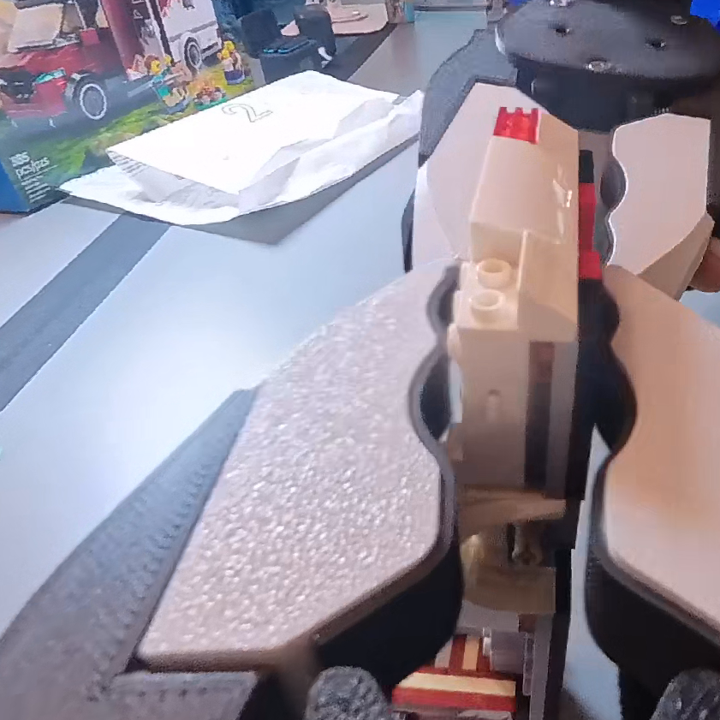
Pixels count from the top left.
the lego model at (520,353) z distance from camera (inches):
3.5
depth at the set box at (8,15) (inches):
21.7
the surface at (156,344) or the surface at (71,90) farther away:
surface at (71,90)
distance camera to the surface at (86,225) (inches):
22.3
closer one (the surface at (254,243), the surface at (586,158)):
surface at (586,158)
farther item, the surface at (169,57) vs the surface at (302,655):
surface at (169,57)
distance between the surface at (169,57) and the set box at (8,15) (inches):
5.1
d(the surface at (86,225), the lego model at (520,353)) (inches):
21.0
